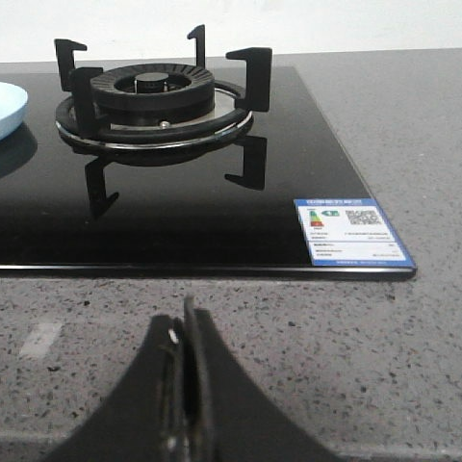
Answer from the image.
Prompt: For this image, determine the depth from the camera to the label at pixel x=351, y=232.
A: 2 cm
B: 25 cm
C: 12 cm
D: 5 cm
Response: B

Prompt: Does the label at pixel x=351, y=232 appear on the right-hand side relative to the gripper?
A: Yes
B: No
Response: A

